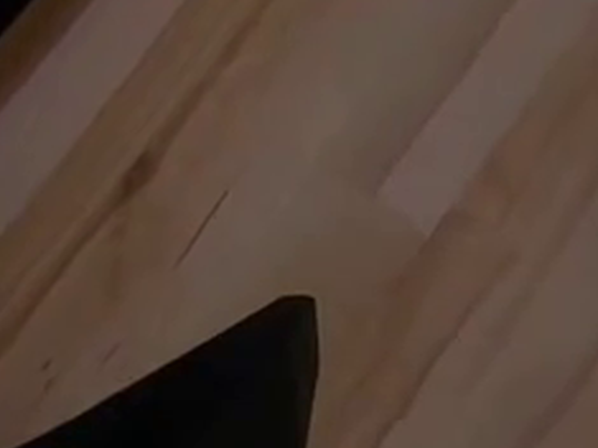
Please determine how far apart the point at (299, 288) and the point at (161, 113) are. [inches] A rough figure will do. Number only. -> 3
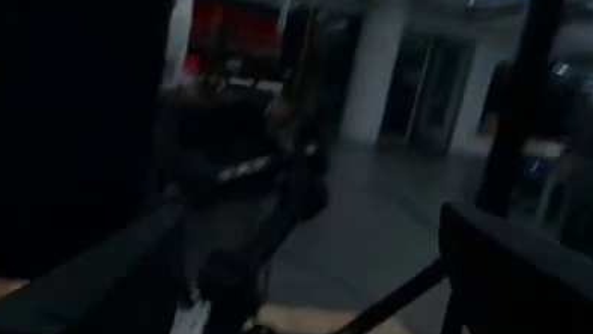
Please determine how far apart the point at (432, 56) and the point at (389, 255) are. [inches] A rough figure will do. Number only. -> 91
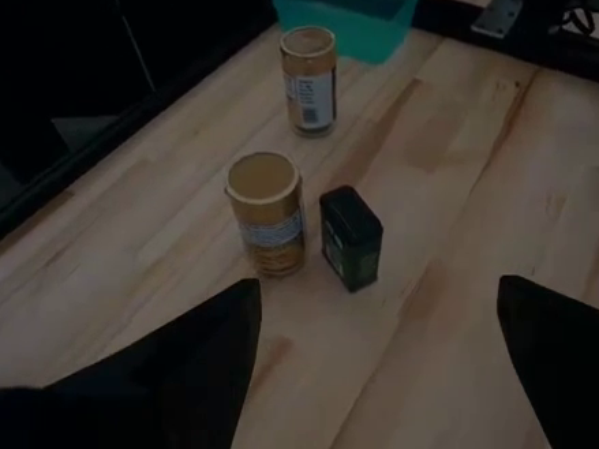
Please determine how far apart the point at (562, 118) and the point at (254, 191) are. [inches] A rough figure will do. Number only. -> 17
